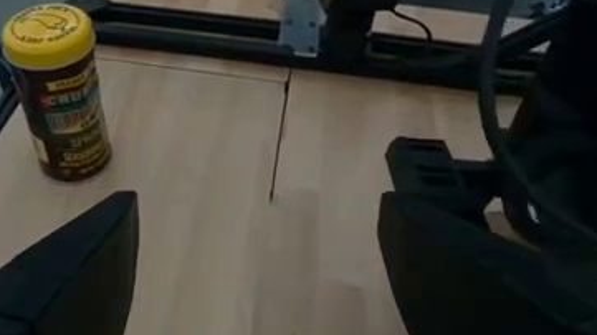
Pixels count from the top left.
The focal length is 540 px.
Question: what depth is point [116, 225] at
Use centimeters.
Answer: 8.5

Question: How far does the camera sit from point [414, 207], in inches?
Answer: 4.1

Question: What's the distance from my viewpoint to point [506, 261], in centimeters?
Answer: 8.1

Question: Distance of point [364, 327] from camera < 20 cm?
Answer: no

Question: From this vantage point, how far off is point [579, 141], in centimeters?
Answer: 30.8

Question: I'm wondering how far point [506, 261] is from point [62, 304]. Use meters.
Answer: 0.060

